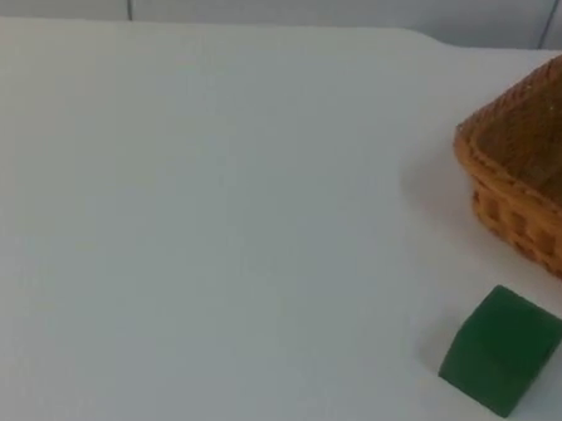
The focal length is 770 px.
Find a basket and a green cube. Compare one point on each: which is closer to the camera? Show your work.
Basket: at (527, 150), depth ≈ 60.0 cm
Green cube: at (507, 339), depth ≈ 45.1 cm
Depths: 45.1 < 60.0
Answer: green cube
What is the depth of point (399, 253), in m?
0.561
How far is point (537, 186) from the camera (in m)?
0.586
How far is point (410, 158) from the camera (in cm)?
62.5
